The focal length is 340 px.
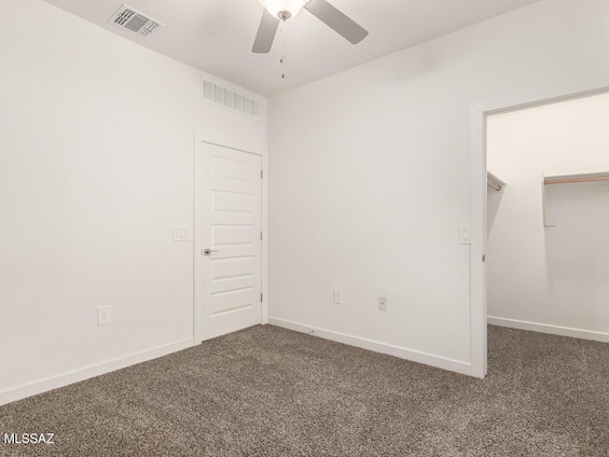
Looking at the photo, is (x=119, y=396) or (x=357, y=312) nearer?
(x=119, y=396)

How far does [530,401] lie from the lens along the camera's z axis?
6.89 ft

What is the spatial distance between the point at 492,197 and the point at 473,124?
1.65 metres

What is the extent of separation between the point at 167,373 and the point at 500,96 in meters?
3.13

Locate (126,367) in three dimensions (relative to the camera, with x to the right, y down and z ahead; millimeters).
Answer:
(-1390, 1082, 2683)

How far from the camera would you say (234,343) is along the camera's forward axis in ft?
10.6

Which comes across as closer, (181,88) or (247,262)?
(181,88)

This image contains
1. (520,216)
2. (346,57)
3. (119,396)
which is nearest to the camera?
(119,396)

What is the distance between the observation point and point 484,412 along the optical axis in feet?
6.54

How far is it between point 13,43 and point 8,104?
0.39 meters

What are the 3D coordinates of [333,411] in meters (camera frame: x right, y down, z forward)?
(0.17, 1.07, 2.01)

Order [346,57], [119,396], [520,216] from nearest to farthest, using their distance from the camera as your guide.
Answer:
[119,396]
[346,57]
[520,216]

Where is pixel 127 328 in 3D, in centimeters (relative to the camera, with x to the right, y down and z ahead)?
(-140, 79, 273)

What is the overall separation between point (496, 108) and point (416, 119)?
1.92 ft

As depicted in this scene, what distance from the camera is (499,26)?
2.41 metres

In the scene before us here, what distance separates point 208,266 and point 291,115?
1.81 m

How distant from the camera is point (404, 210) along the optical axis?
288 centimetres

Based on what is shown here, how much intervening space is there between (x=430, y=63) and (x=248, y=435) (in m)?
2.89

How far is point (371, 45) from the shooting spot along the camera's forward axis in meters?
2.81

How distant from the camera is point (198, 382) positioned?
2.41 meters

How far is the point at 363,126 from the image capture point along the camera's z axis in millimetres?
3126

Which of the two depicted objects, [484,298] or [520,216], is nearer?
[484,298]

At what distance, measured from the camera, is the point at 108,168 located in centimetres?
262
